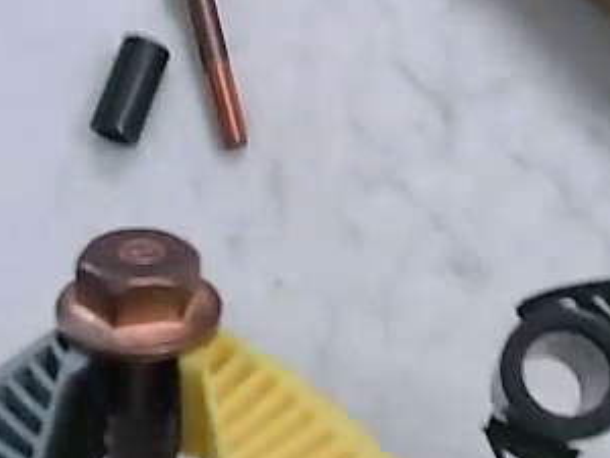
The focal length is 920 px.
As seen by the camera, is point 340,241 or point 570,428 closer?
point 570,428

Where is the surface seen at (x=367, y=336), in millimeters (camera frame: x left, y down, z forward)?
(-21, 37, 321)

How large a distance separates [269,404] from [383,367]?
8.34 inches

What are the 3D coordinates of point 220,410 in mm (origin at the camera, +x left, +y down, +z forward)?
(10, 21, 109)

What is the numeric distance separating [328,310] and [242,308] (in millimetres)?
30

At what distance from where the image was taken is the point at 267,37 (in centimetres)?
35.3

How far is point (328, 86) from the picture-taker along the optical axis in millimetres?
345

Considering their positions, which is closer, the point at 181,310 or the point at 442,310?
the point at 181,310

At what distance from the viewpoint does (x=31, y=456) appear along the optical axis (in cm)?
10.0

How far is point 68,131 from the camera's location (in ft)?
1.13

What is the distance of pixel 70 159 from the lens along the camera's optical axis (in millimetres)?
342

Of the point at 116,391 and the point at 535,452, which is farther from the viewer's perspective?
the point at 535,452

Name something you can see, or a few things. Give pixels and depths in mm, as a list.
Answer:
- copper bolt [139, 456]: 127 mm

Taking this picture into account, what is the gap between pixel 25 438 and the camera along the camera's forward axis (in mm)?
101

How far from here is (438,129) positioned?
1.109ft

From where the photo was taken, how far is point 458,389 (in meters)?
0.31

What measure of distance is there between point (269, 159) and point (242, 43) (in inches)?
1.95

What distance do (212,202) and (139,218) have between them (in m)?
0.03
